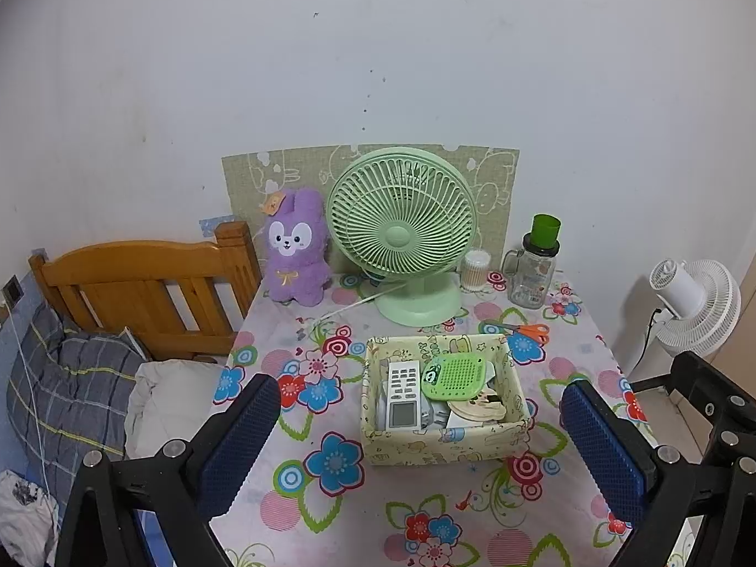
As the image shows it, is the wooden bed headboard at x=140, y=289 left or right of the flowered cloth at x=360, y=512?
left
From the camera's view, compared with the white fan at x=696, y=306, is the wooden bed headboard at x=140, y=289 right or left?
left
Which direction, right or left, gets the purple plush rabbit over to the wooden bed headboard at x=140, y=289?
left
Which direction, right or left, would a robot push the wooden bed headboard at x=140, y=289 to get it to the pale green plastic desk fan at x=401, y=237?
right
Considering the gripper fingers open to 50 centimeters, is the pale green plastic desk fan at x=401, y=237 narrow enough to fit between them? Write 1 for yes and 0 for no.
1
